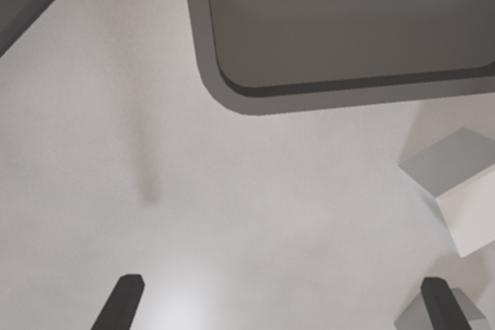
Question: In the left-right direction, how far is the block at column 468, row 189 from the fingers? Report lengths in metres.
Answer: right: 0.062 metres

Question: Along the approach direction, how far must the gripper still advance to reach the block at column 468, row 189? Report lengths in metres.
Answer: approx. 0.015 metres

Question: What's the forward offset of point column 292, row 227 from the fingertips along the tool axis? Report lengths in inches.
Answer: approx. 1.1 inches

